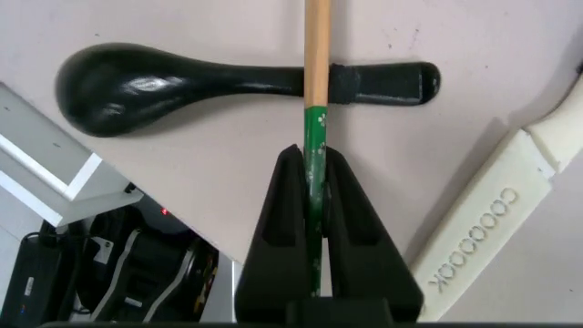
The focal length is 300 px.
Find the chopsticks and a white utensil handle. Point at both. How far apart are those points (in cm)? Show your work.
Chopsticks: at (317, 55), depth ~ 10.8 cm
White utensil handle: at (482, 246), depth ~ 13.4 cm
Gap in the image plane ~ 11.1 cm
Depth gap = 13.4 - 10.8 = 2.6 cm
Straight-line distance = sqrt(gap in the image plane**2 + depth gap**2) = sqrt(11.1**2 + 2.6**2) = 11.4 cm
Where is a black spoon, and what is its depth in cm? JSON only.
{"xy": [182, 77], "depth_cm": 11.4}
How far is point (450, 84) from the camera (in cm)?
14.1
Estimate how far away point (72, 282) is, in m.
0.699
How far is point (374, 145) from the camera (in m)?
0.142
